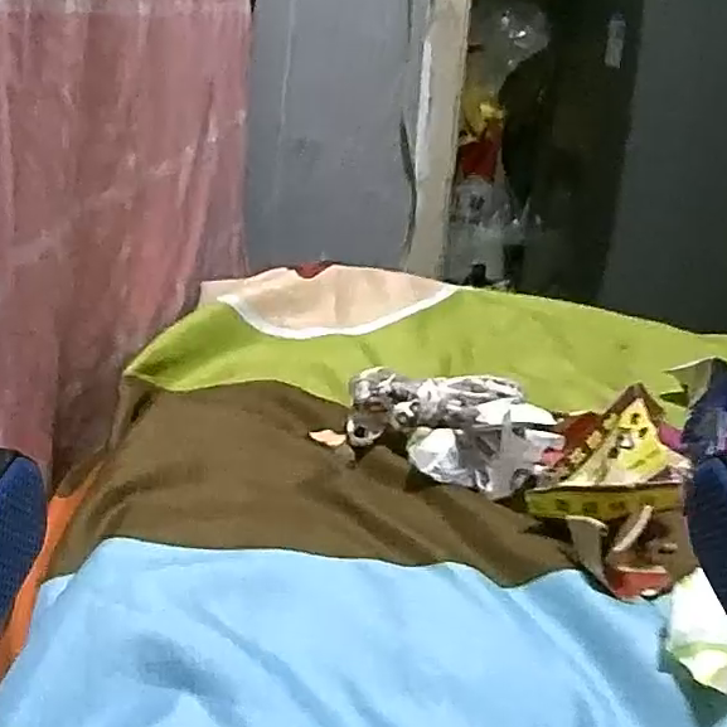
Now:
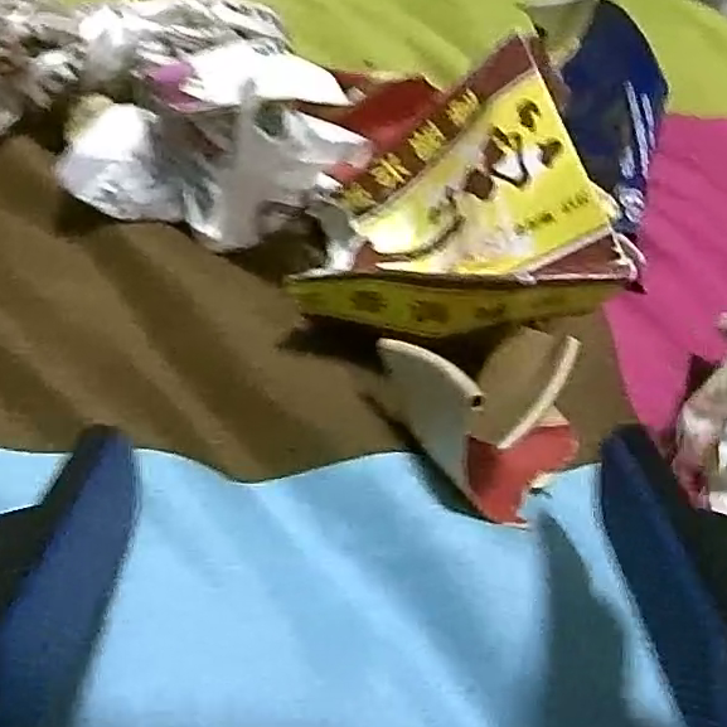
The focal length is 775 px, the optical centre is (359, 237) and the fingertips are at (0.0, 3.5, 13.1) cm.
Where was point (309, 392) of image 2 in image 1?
[534, 549]
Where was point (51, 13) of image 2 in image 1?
[402, 381]
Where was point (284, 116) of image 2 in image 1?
[524, 430]
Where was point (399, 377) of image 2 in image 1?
[575, 536]
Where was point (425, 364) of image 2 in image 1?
[586, 524]
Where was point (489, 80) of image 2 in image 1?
[620, 405]
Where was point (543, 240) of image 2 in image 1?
[640, 471]
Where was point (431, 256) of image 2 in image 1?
[591, 484]
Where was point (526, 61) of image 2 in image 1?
[636, 394]
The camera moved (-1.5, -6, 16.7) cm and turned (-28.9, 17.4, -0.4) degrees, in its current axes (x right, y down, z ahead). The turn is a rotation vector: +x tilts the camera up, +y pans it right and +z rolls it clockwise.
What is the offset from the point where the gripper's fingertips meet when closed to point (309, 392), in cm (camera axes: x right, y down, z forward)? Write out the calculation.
In image 1: (534, 549)
Lens distortion: too large to triangulate
Estimated depth ≈ 14.6 cm
Right of the camera = (x − centre x) × depth / focal length = (309 − 359) × 14.6 / 775 = -0.9 cm
Down from the camera = (y − centre y) × depth / focal length = (392 − 237) × 14.6 / 775 = 2.9 cm
From the fingertips = (right, down, depth) − fingertips = (-0.9, 2.9, 14.6) − (0.0, 3.5, 13.1) = (-0.9, -0.6, 1.5) cm
Is that point where the fingertips would close? no
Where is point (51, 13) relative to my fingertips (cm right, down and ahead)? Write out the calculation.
In image 1: (402, 381)
Lens distortion: too large to triangulate
Estimated depth ≈ 17.7 cm
Right of the camera ≈ -7.7 cm
Down from the camera ≈ -5.6 cm
From the fingertips = (right, down, depth) − fingertips = (-7.7, -5.6, 17.7) − (0.0, 3.5, 13.1) = (-7.7, -9.1, 4.6) cm
Is that point where the fingertips would close? no
